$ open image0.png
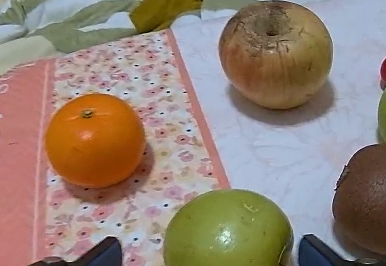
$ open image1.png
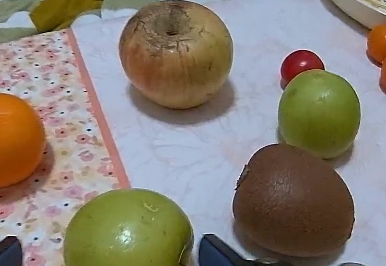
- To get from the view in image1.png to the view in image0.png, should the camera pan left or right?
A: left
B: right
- A
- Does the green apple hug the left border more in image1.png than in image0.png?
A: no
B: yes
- B
